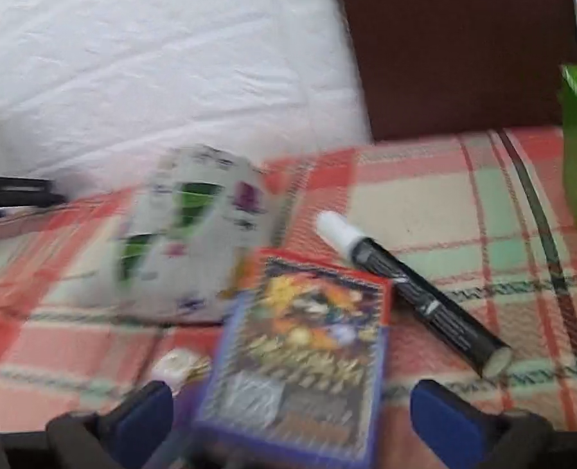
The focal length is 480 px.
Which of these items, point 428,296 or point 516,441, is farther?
point 428,296

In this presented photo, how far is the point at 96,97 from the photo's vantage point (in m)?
0.39

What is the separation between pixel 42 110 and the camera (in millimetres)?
406

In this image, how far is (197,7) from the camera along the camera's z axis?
13.17 inches

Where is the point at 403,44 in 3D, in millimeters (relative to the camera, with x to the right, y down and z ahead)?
(79, -134, 310)

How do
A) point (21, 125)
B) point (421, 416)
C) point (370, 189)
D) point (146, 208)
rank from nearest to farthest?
1. point (421, 416)
2. point (146, 208)
3. point (370, 189)
4. point (21, 125)

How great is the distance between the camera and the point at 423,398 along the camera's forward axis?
0.12 meters

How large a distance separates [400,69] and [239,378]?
0.848ft

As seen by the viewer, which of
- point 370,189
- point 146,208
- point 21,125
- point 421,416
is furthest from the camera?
point 21,125

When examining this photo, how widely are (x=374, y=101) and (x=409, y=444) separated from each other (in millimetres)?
259

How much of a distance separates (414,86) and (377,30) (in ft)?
0.16

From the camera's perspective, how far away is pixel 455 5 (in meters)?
0.28

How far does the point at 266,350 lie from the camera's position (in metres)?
0.15

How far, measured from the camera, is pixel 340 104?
0.36 metres

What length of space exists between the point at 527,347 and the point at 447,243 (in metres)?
0.08

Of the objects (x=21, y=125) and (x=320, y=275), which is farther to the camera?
(x=21, y=125)

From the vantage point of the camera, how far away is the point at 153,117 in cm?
39.3

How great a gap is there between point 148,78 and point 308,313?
28.8cm

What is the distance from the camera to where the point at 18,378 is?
22.4cm

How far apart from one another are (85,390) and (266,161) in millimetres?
227

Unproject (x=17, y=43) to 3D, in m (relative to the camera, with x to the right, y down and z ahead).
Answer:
(-0.250, -0.183, 0.368)

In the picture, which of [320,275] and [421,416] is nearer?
[421,416]

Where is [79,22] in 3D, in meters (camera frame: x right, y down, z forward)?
(-0.177, -0.184, 0.353)
